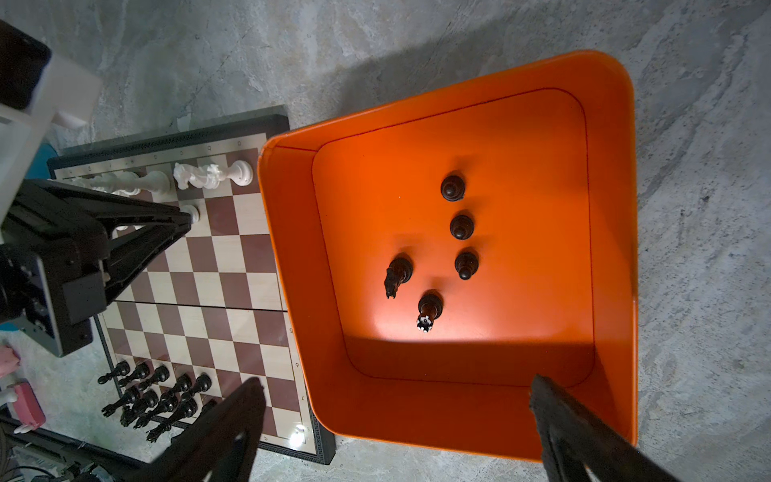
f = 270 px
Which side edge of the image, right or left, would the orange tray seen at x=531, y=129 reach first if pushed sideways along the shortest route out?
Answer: Right.
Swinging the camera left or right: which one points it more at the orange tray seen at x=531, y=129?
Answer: Right.
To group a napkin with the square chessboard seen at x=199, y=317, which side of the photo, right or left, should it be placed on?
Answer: Left.
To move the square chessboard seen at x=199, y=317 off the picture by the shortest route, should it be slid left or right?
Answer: Left.
